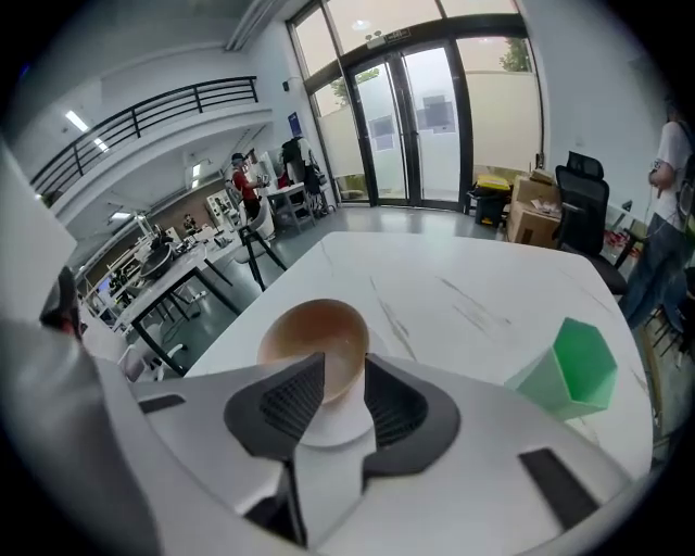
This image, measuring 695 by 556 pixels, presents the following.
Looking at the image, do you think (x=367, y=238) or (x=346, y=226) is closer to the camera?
(x=367, y=238)

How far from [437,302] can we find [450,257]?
117 millimetres

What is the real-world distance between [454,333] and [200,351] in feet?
6.37

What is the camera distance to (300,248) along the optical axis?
2.29 metres

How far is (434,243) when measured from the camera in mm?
324

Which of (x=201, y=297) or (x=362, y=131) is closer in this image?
(x=201, y=297)

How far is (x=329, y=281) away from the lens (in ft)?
1.00

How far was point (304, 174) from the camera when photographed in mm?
2726

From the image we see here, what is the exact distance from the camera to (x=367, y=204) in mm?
3052

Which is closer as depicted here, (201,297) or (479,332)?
(479,332)

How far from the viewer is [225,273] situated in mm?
2334

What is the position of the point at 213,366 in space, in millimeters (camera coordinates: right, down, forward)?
(-212, 149, 201)

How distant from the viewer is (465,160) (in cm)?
159.2

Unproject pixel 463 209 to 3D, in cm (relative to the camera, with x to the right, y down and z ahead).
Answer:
(173.3, -95.2, 200.7)

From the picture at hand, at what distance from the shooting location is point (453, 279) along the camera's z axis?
0.24 metres

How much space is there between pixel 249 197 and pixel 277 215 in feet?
2.52

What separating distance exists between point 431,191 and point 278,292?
8.965ft
